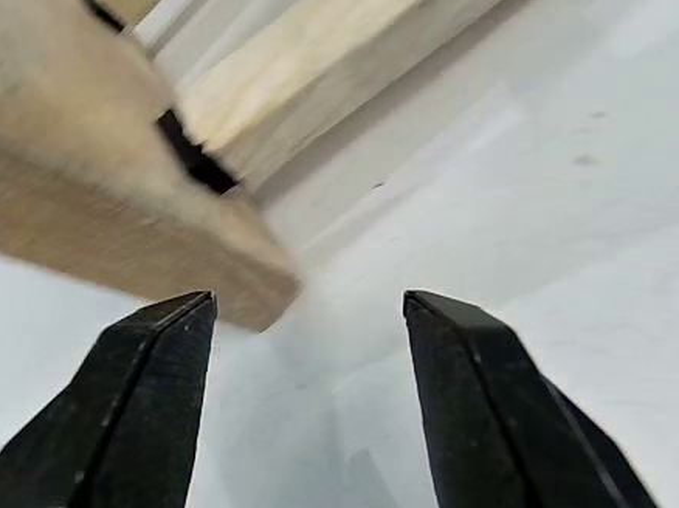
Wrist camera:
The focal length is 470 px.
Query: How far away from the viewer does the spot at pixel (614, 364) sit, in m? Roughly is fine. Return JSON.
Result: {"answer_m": 0.11}
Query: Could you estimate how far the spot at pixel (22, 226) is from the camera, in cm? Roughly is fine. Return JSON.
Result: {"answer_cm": 9}
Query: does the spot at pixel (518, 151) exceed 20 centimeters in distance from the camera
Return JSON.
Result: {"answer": false}
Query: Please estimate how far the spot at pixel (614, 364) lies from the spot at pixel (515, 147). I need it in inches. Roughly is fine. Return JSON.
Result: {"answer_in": 3}
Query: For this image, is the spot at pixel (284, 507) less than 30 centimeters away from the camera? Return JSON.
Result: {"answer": true}
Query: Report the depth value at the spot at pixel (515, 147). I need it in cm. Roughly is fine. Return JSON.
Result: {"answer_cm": 15}
